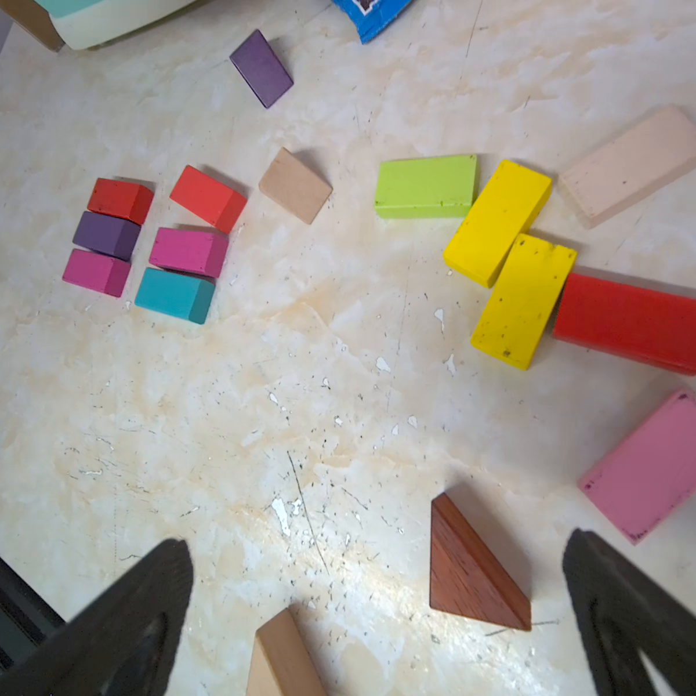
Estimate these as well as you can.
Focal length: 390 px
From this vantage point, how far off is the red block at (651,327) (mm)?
176mm.

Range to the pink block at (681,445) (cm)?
16.3cm.

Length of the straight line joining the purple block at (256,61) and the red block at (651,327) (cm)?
31.3cm.

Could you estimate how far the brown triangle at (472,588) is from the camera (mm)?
167mm.

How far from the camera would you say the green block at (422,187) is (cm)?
23.2cm.

